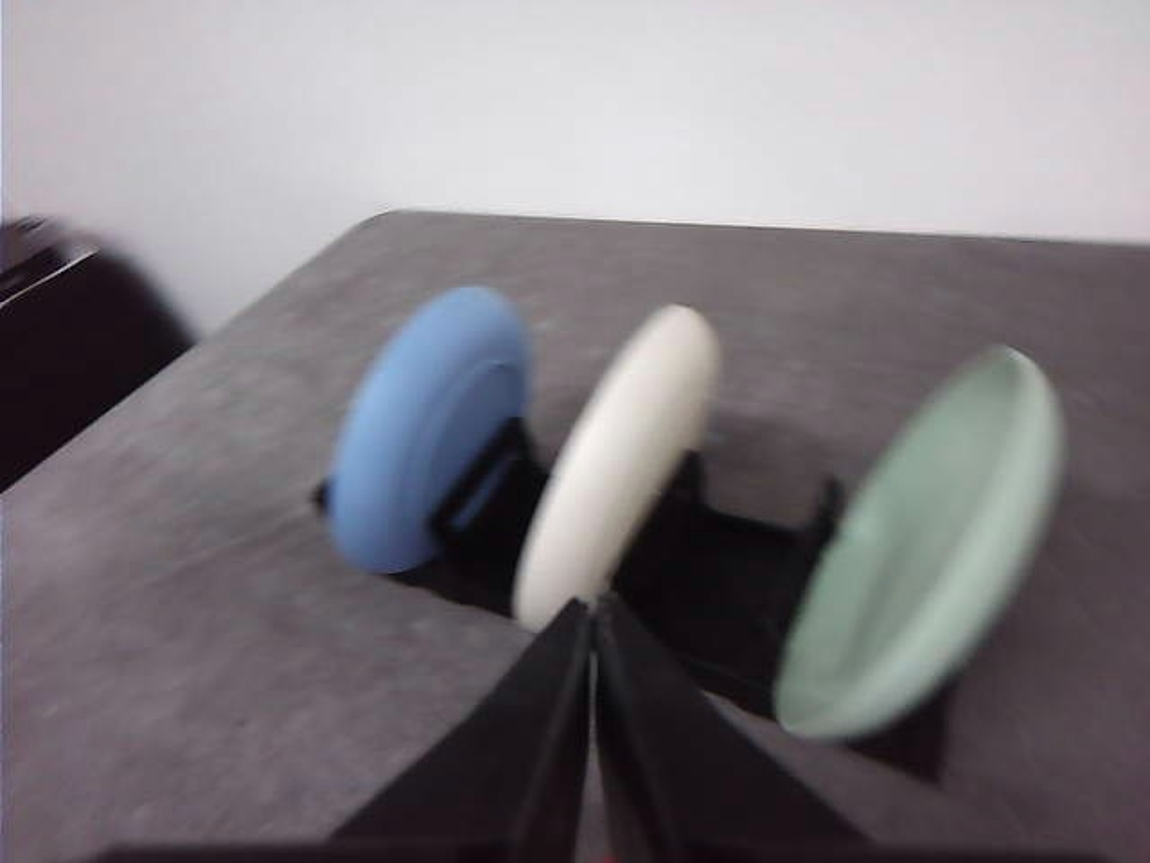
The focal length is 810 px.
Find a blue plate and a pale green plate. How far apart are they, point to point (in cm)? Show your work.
Blue plate: at (437, 394), depth ≈ 46.2 cm
Pale green plate: at (924, 561), depth ≈ 41.8 cm
Offset in the image plane ≈ 27.3 cm
Depth offset = 46.2 − 41.8 = 4.4 cm
Straight-line distance = √(offset in the image plane² + depth offset²) = √(27.3² + 4.4²) = 27.7 cm
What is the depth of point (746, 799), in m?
0.072
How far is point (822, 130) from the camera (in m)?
0.721
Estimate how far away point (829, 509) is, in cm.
45.0
